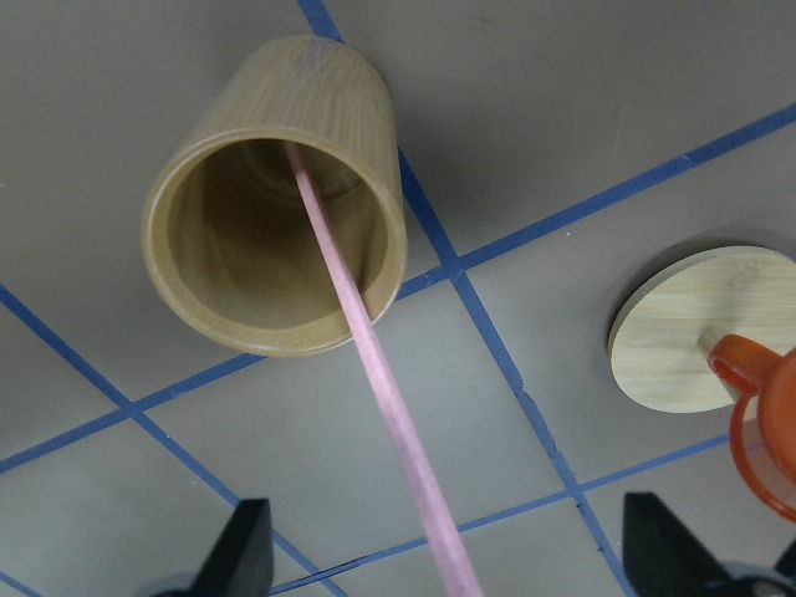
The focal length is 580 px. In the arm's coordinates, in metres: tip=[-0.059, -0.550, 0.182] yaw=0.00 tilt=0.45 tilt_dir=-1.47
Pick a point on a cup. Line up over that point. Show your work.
Cup: at (233, 260)
Spot straight below the gripper: (443, 506)
Offset right in the picture ≈ -0.072 m
Offset up in the picture ≈ 0.028 m
Picture right, in the arm's axes = (cos(yaw), sin(yaw)) = (cos(0.00), sin(0.00)) = (1.000, 0.000)
Picture up, in the arm's axes = (-sin(yaw), cos(yaw)) = (0.000, 1.000)
Move = offset right × picture right + offset up × picture up = -0.072 × (1.000, 0.000) + 0.028 × (0.000, 1.000) = (-0.072, 0.028) m
Target = tip + move = (-0.059, -0.550) + (-0.072, 0.028) = (-0.131, -0.522) m
Distance to move = √((-0.072)² + 0.028²) = 0.077 m
Lined up already (within 0.02 m)? 0.077 ≥ 0.02, so no
